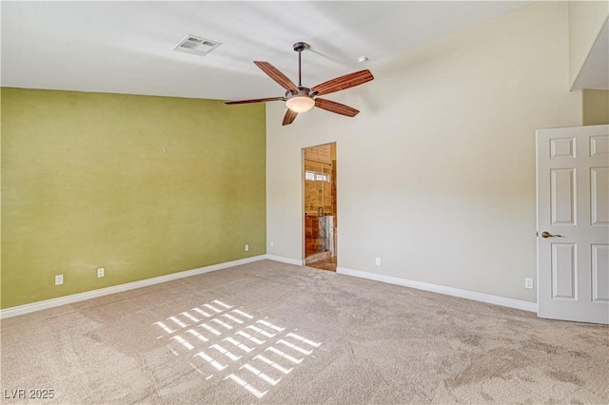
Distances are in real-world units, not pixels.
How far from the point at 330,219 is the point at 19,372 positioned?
5445 mm

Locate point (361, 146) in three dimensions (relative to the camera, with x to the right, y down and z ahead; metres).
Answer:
(0.95, -0.93, 4.61)

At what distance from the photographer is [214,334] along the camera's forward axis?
2.77 metres

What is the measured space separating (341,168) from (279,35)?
244 cm

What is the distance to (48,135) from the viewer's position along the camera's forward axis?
11.5 feet

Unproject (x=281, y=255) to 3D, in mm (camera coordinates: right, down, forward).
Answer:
(-501, 1135, 5898)

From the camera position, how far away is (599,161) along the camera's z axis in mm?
2811

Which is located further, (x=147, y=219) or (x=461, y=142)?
(x=147, y=219)

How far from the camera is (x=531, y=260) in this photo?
3.19 metres

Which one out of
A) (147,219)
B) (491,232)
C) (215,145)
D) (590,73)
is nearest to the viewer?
(590,73)

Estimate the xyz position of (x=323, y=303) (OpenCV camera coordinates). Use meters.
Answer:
(0.24, 1.30, 3.51)

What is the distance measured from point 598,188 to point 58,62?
5.73 m

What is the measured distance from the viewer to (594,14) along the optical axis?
212 cm

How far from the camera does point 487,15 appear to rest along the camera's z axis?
10.7 ft

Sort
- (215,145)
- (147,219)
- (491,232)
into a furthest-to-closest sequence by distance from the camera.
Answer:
(215,145), (147,219), (491,232)

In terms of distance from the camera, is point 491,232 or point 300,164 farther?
point 300,164

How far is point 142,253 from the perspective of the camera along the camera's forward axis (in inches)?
170

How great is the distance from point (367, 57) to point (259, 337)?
384cm

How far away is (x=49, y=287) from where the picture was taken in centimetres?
355

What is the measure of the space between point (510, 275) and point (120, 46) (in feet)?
16.3

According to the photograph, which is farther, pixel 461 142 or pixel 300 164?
pixel 300 164

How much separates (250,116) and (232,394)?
200 inches

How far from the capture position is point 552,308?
116 inches
